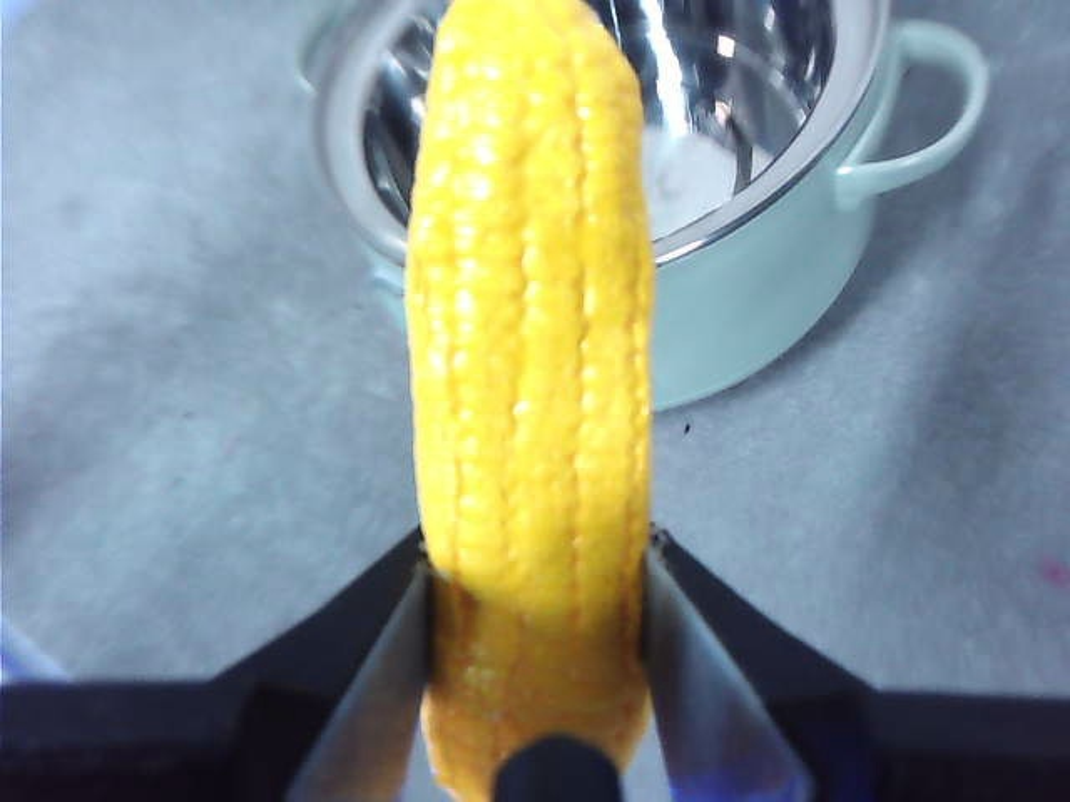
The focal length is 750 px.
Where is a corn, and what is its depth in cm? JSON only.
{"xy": [529, 274], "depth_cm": 10.2}
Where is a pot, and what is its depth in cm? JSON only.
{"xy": [766, 92], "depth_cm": 37.5}
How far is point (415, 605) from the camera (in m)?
0.104
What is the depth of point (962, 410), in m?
0.338
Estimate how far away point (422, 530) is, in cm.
12.5
